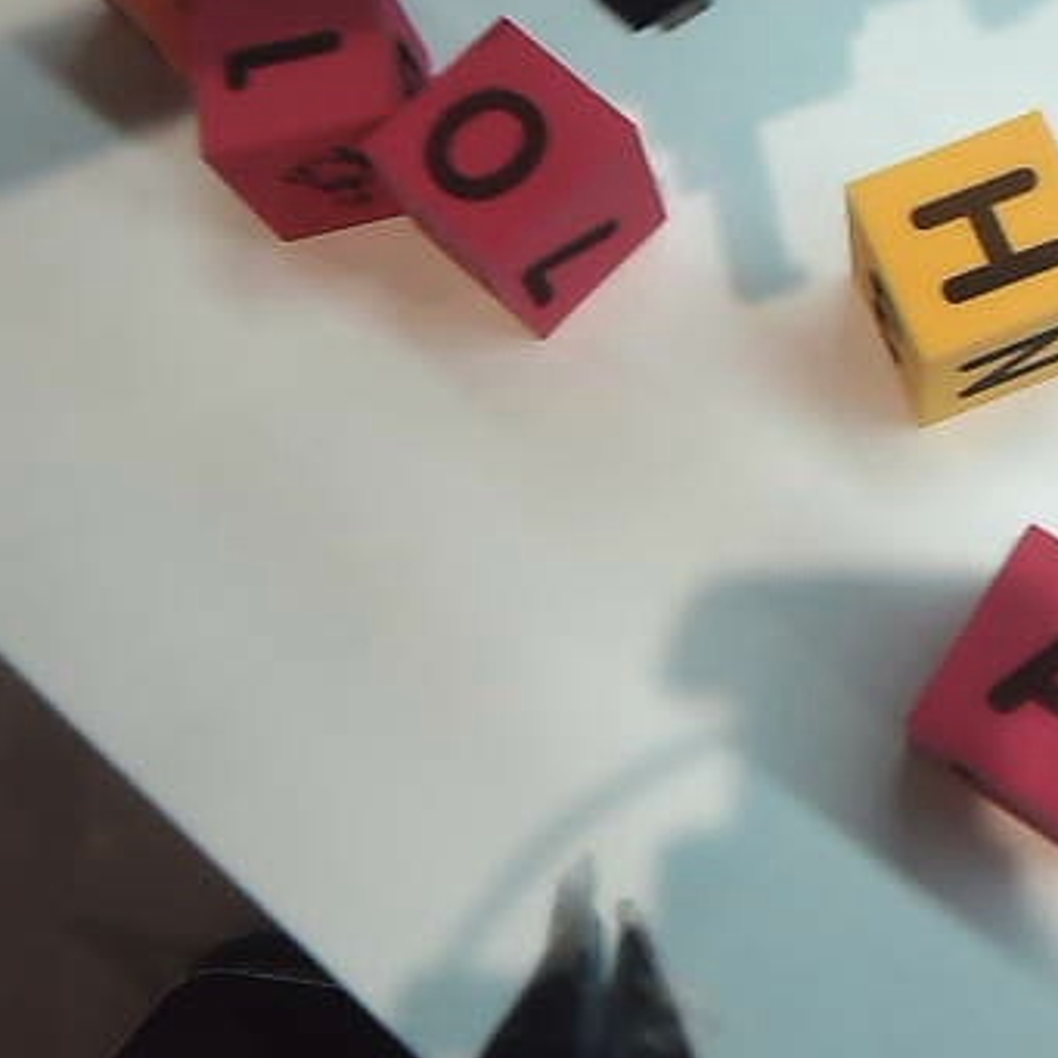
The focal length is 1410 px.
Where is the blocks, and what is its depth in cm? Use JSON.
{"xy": [473, 147], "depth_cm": 35.0}
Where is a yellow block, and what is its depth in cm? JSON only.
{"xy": [988, 265], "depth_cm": 32.5}
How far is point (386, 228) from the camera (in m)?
0.404
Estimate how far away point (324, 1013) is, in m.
0.928
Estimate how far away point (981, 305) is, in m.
0.322
